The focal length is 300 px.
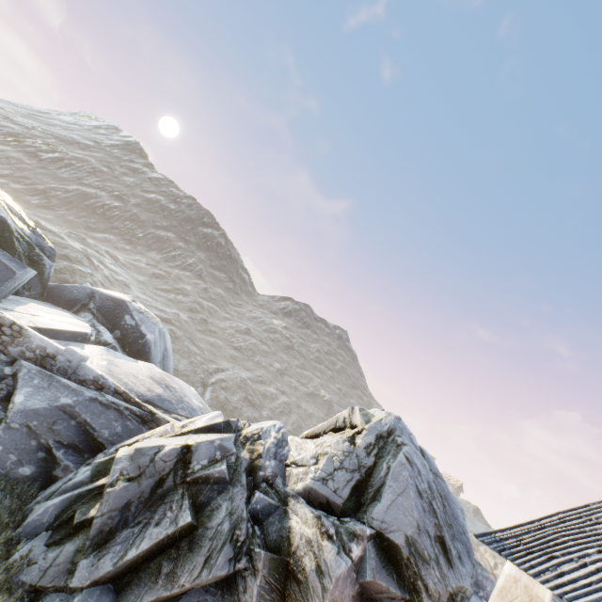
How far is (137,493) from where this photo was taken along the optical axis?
7.09m

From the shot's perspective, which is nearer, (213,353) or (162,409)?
(162,409)

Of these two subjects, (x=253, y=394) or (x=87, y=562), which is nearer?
(x=87, y=562)

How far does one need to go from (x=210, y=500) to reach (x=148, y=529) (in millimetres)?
1361

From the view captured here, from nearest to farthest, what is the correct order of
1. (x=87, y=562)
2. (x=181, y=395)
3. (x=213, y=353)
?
(x=87, y=562) < (x=181, y=395) < (x=213, y=353)

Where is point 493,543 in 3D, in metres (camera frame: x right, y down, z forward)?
(5.02, 6.32, 7.86)

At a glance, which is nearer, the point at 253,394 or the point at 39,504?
the point at 39,504

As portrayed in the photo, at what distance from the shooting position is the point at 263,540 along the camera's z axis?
6949 millimetres

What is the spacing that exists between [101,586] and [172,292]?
2354 inches

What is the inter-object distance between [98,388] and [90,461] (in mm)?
2756

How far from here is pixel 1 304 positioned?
1351 cm

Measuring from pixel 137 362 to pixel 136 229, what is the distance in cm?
7163

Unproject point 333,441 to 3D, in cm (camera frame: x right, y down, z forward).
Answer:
(91, 393, 842)

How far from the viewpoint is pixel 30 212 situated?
57.8 metres

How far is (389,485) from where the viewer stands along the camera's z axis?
7395 millimetres

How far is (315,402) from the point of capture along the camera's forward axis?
63906 mm

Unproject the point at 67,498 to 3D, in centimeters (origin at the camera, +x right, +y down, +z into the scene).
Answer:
(-570, 480, 734)

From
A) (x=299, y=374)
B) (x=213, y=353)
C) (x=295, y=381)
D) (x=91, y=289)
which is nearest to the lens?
(x=91, y=289)

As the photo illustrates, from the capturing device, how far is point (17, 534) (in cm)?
692

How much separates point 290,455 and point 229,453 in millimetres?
1789

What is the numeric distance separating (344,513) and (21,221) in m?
21.0

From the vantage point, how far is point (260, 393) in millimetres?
47625

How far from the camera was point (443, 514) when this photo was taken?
8000 mm
